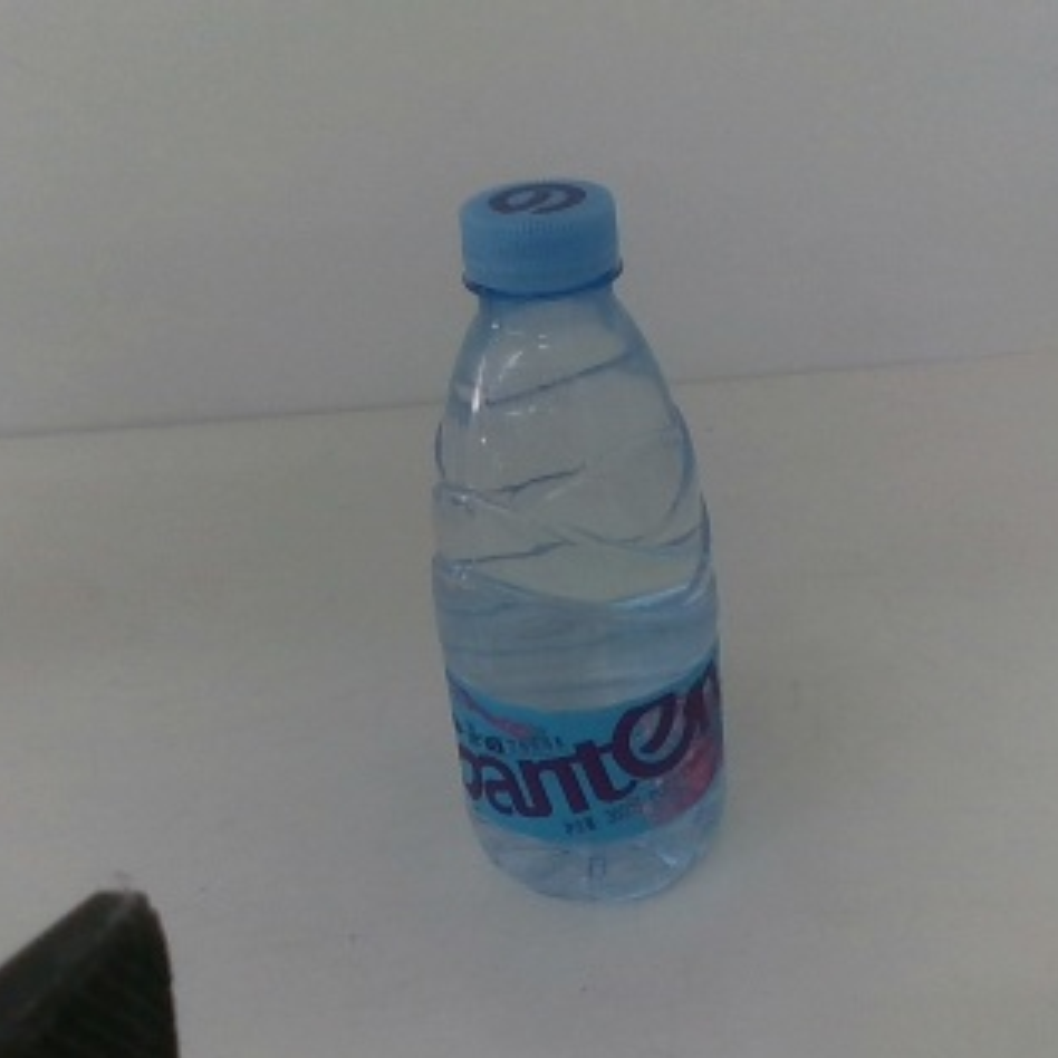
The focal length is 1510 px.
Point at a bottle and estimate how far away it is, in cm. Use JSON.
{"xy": [570, 517], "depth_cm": 31.6}
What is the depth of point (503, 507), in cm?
31.6
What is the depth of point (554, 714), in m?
0.33
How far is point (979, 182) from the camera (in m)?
0.60
